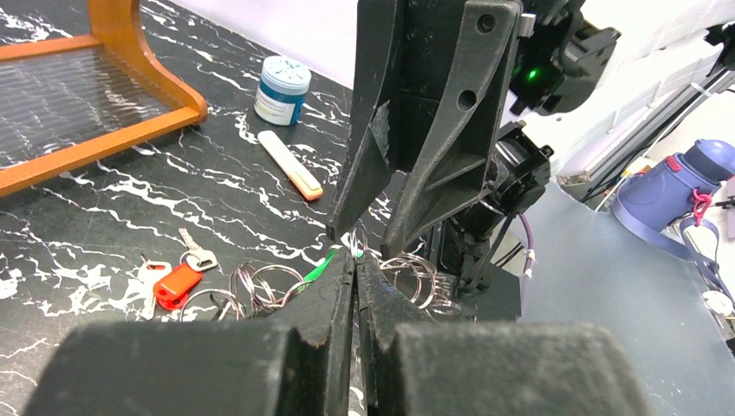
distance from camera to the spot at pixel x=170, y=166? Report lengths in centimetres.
Its depth is about 40.3 cm.
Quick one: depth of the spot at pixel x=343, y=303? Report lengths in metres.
The depth is 0.091 m.
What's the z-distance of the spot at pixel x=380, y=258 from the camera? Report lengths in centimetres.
Looks like 42.8 cm.
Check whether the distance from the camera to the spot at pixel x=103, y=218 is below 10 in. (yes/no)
no
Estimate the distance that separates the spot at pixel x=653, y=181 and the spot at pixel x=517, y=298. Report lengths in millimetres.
Roughly 422 mm in a straight line.
